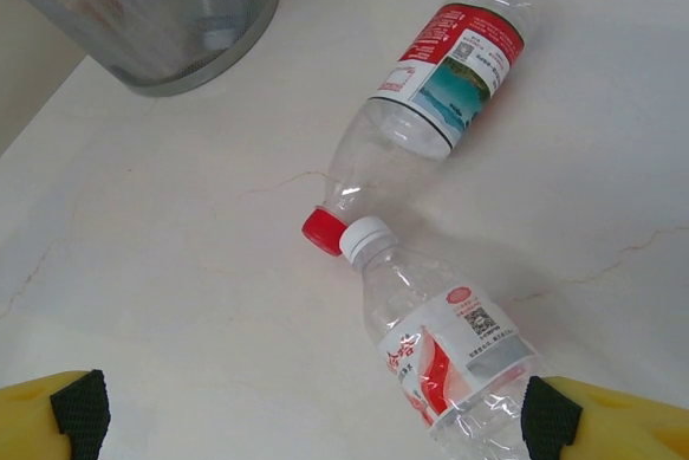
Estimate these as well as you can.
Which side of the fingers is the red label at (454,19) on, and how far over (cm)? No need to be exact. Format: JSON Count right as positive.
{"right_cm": 9}
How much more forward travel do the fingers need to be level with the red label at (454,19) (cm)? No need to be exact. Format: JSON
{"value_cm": 27}
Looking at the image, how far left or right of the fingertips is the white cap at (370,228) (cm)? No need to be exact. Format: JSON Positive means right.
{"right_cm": 3}
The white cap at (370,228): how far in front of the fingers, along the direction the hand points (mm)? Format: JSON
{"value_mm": 184}
